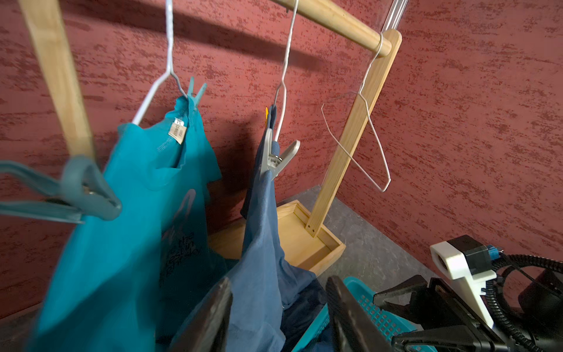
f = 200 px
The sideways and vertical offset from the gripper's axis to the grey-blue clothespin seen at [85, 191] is 8 cm left and 5 cm up.
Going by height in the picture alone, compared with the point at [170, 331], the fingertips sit higher.
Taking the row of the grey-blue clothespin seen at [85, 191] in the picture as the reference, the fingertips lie below it.
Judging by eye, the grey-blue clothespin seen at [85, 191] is 8 cm from the camera.
